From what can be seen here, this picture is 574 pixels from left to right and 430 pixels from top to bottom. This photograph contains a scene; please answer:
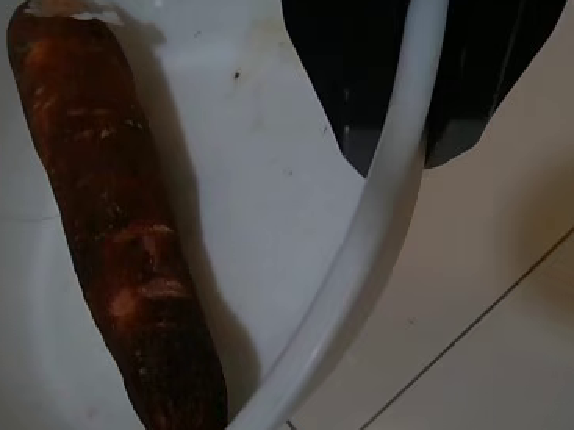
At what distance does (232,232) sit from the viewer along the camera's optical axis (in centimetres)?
14.2

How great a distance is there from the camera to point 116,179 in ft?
0.450

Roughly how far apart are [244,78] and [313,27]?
8.1cm

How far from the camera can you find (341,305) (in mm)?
70

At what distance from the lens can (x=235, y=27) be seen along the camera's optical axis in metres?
0.155

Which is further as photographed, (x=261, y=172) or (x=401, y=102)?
(x=261, y=172)

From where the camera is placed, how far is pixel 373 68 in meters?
0.073

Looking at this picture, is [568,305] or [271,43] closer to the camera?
[271,43]

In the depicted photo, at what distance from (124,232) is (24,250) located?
2.48 inches

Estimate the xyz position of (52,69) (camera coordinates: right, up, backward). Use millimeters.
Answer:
(-54, 33, -150)

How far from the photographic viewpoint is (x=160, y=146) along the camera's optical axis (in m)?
0.161

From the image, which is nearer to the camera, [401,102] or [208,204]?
[401,102]

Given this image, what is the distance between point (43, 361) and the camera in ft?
0.534

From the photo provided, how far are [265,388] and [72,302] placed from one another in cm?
10.7

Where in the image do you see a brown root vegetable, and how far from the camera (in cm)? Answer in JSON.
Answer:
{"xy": [125, 272], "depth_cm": 12.8}

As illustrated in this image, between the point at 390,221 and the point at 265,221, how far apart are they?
70mm

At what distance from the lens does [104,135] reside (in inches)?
5.58

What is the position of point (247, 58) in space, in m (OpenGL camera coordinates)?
(-0.009, 0.037, -0.153)
